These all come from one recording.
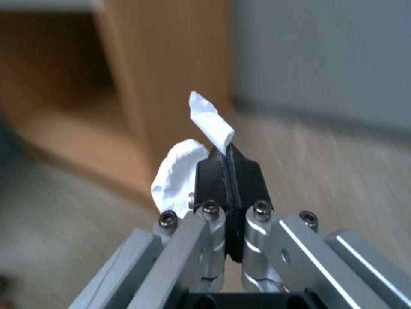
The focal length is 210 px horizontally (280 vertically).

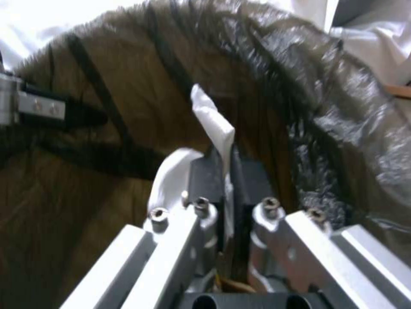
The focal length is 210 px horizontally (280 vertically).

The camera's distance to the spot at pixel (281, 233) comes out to 0.078 m.
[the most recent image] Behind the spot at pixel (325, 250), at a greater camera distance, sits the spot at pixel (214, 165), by 0.050 m.
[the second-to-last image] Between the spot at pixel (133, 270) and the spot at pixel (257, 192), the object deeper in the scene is the spot at pixel (257, 192).
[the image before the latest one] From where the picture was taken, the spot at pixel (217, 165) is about 0.120 m away.
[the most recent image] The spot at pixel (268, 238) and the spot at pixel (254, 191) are 0.018 m apart.
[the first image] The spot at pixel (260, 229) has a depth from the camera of 0.086 m.
